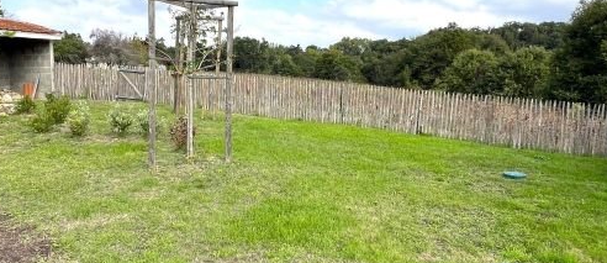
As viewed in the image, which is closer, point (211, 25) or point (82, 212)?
point (82, 212)

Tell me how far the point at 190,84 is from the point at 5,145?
12.8 feet

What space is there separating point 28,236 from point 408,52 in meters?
33.3

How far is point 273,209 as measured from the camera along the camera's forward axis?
5422 millimetres

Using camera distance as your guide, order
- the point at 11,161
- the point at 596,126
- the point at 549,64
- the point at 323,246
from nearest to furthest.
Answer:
the point at 323,246 < the point at 11,161 < the point at 596,126 < the point at 549,64

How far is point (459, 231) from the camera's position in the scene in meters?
5.11

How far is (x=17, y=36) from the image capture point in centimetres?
1576

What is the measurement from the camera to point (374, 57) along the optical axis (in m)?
42.6

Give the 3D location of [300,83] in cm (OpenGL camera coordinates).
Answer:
(-12, 147, -1456)

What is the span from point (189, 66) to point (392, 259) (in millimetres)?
6075

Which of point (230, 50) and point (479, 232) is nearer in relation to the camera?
point (479, 232)

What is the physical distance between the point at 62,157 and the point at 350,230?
5246mm

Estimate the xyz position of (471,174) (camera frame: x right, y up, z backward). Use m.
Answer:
(2.65, -0.67, -7.89)

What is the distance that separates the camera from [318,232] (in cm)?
478

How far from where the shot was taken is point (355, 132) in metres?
12.2

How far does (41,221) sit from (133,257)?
145 cm

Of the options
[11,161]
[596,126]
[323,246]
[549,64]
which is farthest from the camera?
[549,64]

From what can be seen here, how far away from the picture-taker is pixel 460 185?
279 inches

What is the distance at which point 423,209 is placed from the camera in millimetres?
5810

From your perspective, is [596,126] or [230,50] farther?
[596,126]

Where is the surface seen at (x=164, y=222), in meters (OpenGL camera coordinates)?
(-1.43, -0.93, -4.92)

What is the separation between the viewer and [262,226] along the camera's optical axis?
487 centimetres

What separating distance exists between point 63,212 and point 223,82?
35.4 feet
